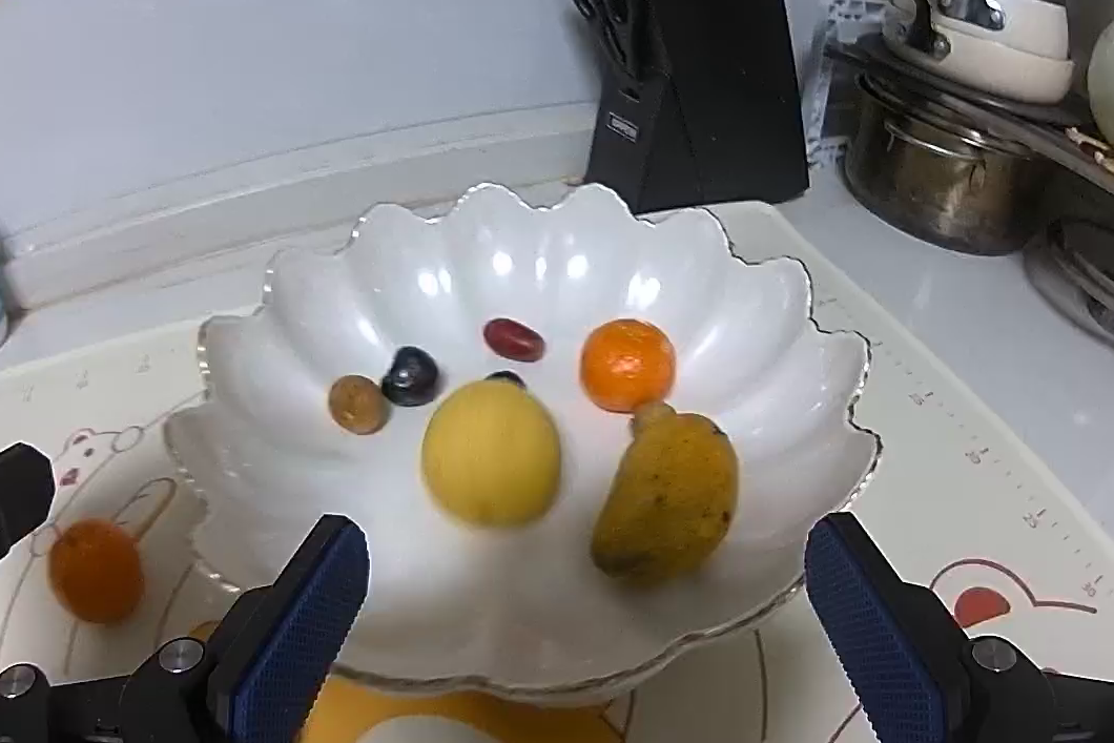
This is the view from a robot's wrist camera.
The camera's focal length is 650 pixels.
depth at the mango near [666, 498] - 23 centimetres
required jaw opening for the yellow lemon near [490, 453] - 5 centimetres
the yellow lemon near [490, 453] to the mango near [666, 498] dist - 7 centimetres
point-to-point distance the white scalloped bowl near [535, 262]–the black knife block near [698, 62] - 18 centimetres
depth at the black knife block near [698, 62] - 40 centimetres
